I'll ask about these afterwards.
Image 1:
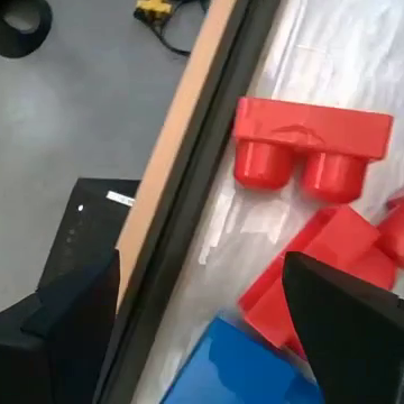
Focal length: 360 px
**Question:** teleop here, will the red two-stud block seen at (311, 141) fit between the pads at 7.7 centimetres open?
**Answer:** yes

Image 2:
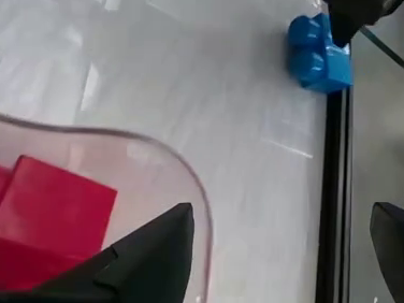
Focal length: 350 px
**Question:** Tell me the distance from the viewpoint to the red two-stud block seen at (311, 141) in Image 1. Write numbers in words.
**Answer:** sixteen centimetres

